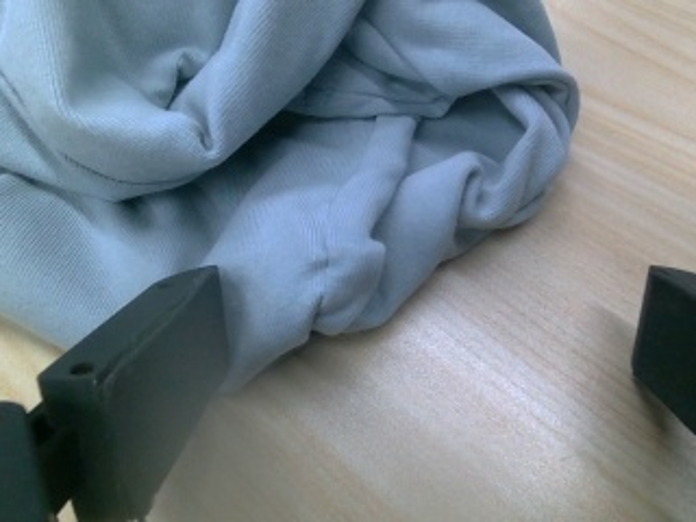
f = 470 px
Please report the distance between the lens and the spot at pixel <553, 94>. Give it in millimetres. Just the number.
99

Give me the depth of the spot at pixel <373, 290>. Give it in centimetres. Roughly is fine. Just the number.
9

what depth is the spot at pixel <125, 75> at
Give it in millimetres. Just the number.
98

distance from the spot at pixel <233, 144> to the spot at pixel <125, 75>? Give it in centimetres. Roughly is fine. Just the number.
3

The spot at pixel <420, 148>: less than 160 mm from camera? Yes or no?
yes

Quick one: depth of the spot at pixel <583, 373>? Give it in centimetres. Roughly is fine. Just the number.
11

